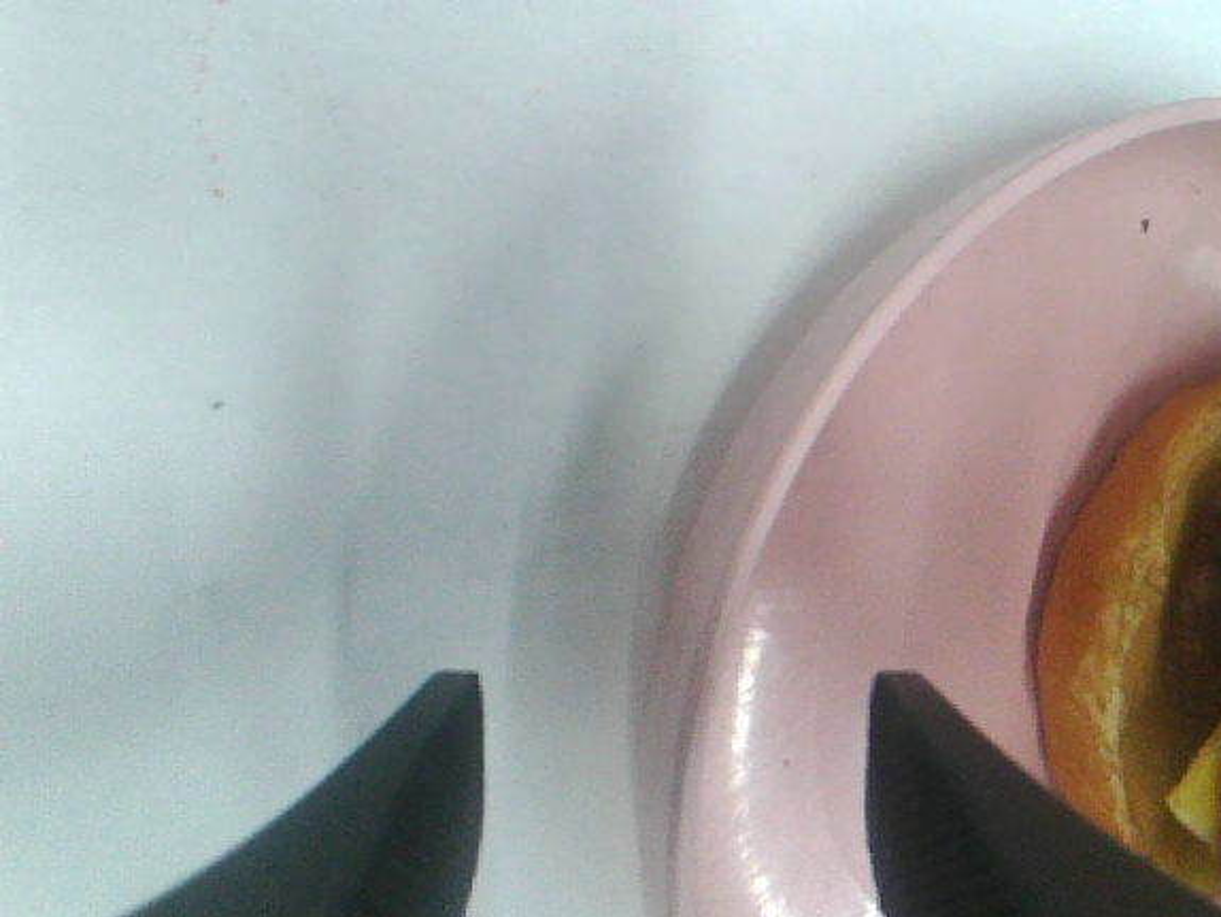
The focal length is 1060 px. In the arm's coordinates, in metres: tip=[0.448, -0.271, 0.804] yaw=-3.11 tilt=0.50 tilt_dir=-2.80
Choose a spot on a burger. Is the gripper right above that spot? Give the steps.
Burger: at (1198, 649)
Going straight down, the gripper lands at: (528, 610)
Offset right in the picture ≈ 0.104 m
Offset up in the picture ≈ -0.011 m
Picture right, in the arm's axes = (cos(yaw), sin(yaw)) = (cos(-3.11), sin(-3.11)) = (-1.000, -0.032)
Picture up, in the arm's axes = (-sin(yaw), cos(yaw)) = (0.032, -1.000)
Move = offset right * picture right + offset up * picture up = 0.104 * (-1.000, -0.032) + (-0.011) * (0.032, -1.000) = (-0.104, 0.008) m
Target = tip + move = (0.448, -0.271) + (-0.104, 0.008) = (0.344, -0.263) m
Distance to move = sqrt((-0.104)^2 + 0.008^2) = 0.104 m
Lined up (within 0.02 m)? 0.104 >= 0.02, so no
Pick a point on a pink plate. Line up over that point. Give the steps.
Pink plate: at (890, 494)
Going straight down, the gripper lands at: (528, 610)
Offset right in the picture ≈ 0.064 m
Offset up in the picture ≈ 0.013 m
Picture right, in the arm's axes = (cos(yaw), sin(yaw)) = (cos(-3.11), sin(-3.11)) = (-1.000, -0.032)
Picture up, in the arm's axes = (-sin(yaw), cos(yaw)) = (0.032, -1.000)
Move = offset right * picture right + offset up * picture up = 0.064 * (-1.000, -0.032) + 0.013 * (0.032, -1.000) = (-0.064, -0.015) m
Target = tip + move = (0.448, -0.271) + (-0.064, -0.015) = (0.384, -0.286) m
Distance to move = sqrt((-0.064)^2 + (-0.015)^2) = 0.066 m
Lined up before moving (within 0.02 m)? 0.066 >= 0.02, so no
